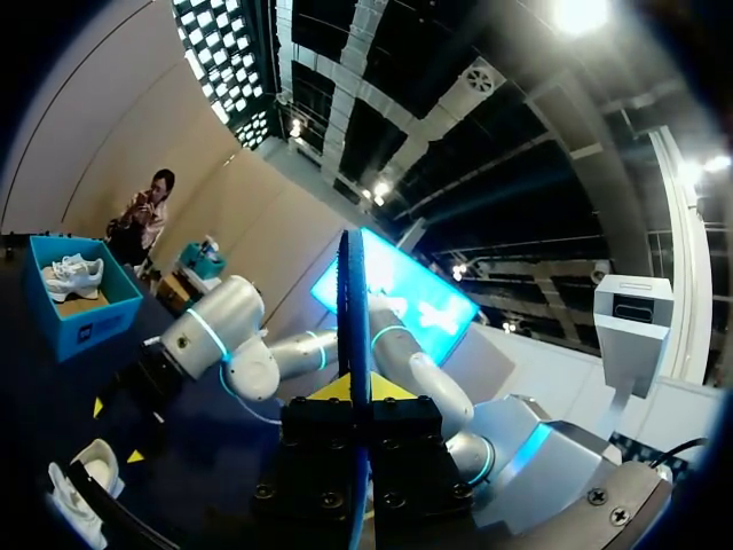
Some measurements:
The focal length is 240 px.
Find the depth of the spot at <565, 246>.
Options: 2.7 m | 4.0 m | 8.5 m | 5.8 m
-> 4.0 m
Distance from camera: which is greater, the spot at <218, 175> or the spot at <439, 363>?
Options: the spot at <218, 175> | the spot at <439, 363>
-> the spot at <218, 175>
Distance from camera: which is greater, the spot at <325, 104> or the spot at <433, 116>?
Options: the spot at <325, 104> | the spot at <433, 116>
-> the spot at <325, 104>
